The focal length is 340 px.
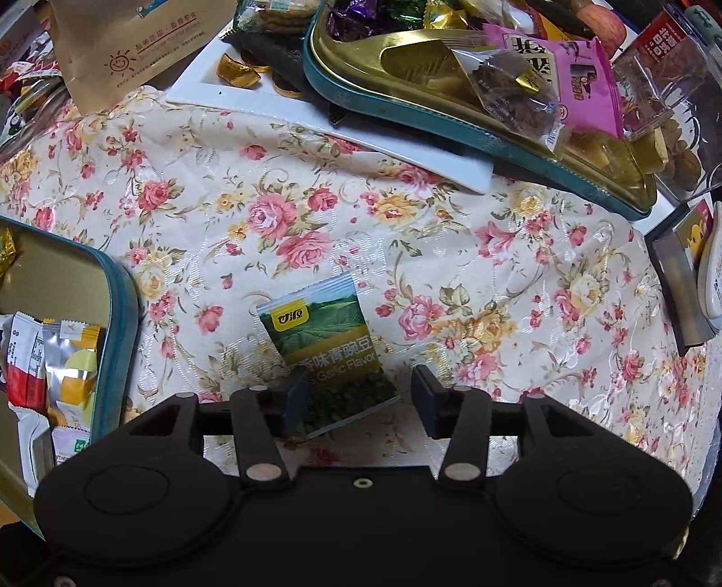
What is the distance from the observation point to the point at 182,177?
183mm

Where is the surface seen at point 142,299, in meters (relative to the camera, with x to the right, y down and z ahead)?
(-0.132, 0.003, 0.170)

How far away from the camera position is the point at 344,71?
144 millimetres

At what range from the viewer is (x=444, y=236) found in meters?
0.195

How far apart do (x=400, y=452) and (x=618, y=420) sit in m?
0.181

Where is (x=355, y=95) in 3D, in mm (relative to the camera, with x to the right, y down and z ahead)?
(-5, -101, 151)

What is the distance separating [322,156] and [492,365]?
158mm

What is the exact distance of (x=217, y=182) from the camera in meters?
0.187

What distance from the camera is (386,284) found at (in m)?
0.190

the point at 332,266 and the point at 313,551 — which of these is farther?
the point at 332,266

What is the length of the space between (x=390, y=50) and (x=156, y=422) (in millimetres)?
191

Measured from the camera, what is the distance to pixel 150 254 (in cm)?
17.3

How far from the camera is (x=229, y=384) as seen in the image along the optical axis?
17.0 cm

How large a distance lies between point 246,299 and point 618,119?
285 mm

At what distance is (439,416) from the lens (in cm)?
10.1

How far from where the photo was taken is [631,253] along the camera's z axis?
206mm

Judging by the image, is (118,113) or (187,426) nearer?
(187,426)

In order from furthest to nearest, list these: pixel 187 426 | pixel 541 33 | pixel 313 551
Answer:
pixel 541 33 > pixel 187 426 > pixel 313 551

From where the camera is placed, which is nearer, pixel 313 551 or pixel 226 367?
pixel 313 551

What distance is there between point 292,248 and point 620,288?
24.3 cm

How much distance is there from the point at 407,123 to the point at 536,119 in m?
0.071

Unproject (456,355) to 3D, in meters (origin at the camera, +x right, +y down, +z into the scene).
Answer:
(0.053, 0.035, 0.187)

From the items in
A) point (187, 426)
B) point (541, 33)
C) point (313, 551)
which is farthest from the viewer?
point (541, 33)
